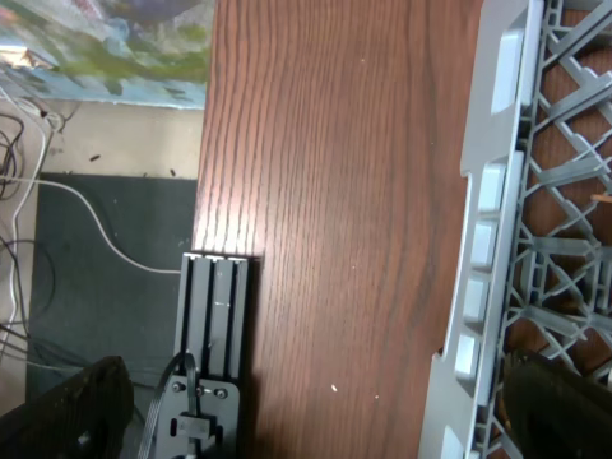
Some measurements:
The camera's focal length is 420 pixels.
Now find how far the point at [110, 40] is from the point at [0, 244].
(A) 154 cm (B) 90 cm
Answer:
B
Say whether the point at [110, 40] sits closer to the lens than the point at [413, 161] does.
(A) Yes (B) No
Answer:
B
Estimate the distance between the camera and the point at [151, 222].
(A) 41 cm (B) 73 cm (C) 23 cm (D) 129 cm
Answer:
D
Find the distance between the point at [190, 194] and the point at [151, 222].
(A) 15 cm (B) 65 cm (C) 32 cm
Answer:
A
How far into the scene is the point at [186, 216], counting from the camera?
(A) 257 cm (B) 128 cm
Answer:
B
Tell me how far into the scene the point at [190, 194] sits, measured from the camera.
(A) 128 cm (B) 190 cm
Answer:
A
